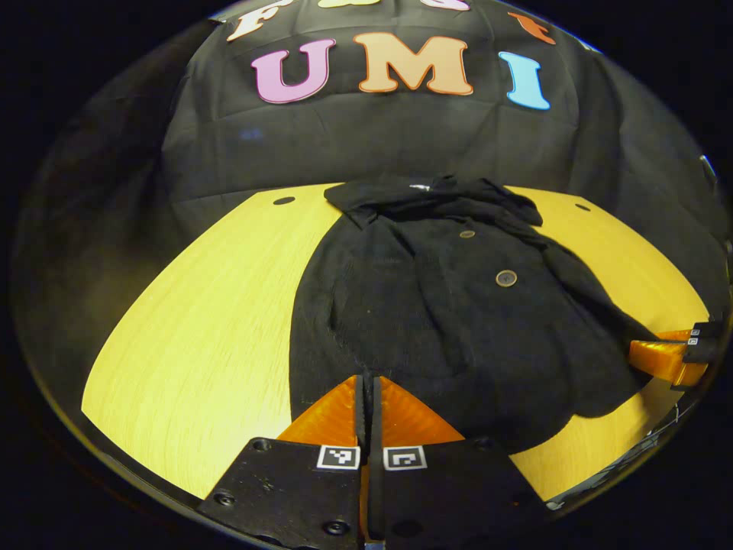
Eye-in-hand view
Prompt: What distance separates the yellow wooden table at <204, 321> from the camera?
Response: about 20.3 cm

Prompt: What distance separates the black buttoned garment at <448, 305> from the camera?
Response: about 19.9 cm

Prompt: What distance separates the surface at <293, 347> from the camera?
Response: about 17.6 cm

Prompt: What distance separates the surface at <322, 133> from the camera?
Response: about 59.6 cm

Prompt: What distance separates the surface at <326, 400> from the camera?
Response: about 10.9 cm

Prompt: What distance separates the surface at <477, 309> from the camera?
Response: about 19.3 cm

